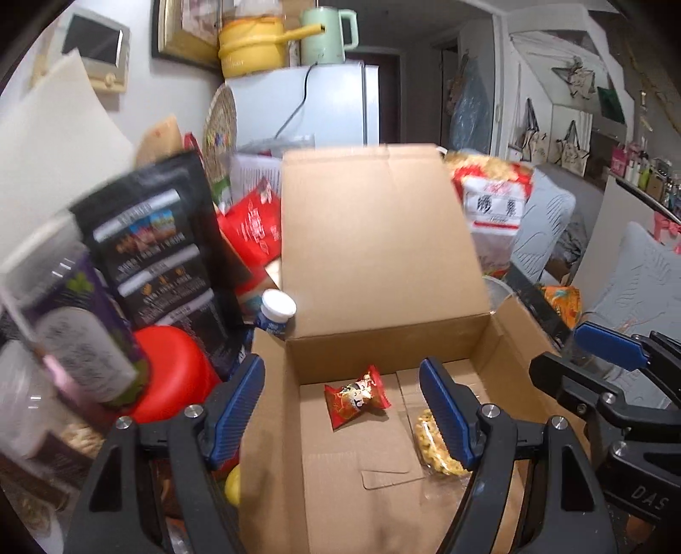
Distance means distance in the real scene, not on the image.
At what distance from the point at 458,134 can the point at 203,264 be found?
210.0cm

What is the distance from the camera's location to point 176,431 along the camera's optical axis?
2.39 inches

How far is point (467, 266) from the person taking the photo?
28.1cm

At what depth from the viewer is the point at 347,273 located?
27.4 centimetres

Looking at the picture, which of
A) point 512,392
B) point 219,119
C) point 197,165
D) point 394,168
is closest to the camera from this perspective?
point 197,165

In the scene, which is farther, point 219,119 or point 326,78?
point 326,78

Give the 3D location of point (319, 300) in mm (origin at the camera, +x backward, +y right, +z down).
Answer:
(-264, -19, 12)

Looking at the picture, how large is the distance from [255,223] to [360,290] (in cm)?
21.1

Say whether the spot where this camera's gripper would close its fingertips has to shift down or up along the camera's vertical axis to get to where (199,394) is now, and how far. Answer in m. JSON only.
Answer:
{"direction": "down", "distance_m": 0.041}

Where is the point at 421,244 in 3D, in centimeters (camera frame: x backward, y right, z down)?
(-28.6, 9.4, -5.0)

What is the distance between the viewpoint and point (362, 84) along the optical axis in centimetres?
67.0

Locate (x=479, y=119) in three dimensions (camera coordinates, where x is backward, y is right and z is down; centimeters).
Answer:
(-144.5, 104.7, -125.6)

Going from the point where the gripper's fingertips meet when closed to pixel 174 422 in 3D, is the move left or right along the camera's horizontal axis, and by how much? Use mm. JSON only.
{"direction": "left", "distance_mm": 53}

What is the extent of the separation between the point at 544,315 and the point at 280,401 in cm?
46.7

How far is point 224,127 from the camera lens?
444 mm

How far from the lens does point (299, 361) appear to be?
0.272 m

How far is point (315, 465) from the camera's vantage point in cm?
22.3

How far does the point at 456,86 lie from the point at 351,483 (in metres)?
2.474

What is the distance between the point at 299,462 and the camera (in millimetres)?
212

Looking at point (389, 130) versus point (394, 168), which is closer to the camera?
point (394, 168)

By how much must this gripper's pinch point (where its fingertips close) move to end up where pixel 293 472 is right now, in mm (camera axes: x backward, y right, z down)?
(-50, -38, 121)

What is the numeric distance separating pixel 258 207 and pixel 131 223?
9.52 inches

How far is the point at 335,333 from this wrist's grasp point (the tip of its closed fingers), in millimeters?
126

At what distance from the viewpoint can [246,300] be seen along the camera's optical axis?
0.276 metres

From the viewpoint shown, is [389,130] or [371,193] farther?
[389,130]

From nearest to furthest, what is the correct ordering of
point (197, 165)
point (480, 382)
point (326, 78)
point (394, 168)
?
1. point (197, 165)
2. point (480, 382)
3. point (394, 168)
4. point (326, 78)

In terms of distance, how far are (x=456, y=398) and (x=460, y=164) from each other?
37.7cm
